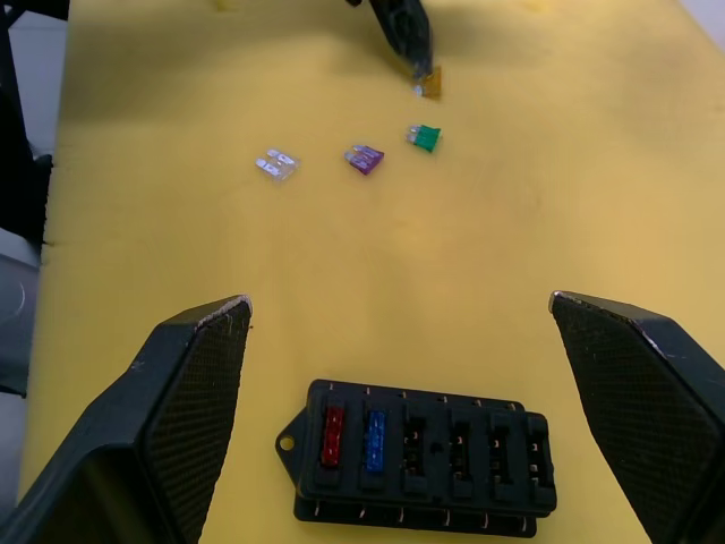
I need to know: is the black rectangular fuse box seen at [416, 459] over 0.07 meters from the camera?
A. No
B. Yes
B
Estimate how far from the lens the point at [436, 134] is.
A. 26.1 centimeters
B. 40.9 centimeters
A
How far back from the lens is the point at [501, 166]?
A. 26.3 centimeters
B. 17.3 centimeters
A
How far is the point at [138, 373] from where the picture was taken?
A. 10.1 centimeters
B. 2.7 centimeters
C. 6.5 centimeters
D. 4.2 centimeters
C
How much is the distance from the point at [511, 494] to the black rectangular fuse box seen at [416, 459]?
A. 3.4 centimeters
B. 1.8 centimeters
A
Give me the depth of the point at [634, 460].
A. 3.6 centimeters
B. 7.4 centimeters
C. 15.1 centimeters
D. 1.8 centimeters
B
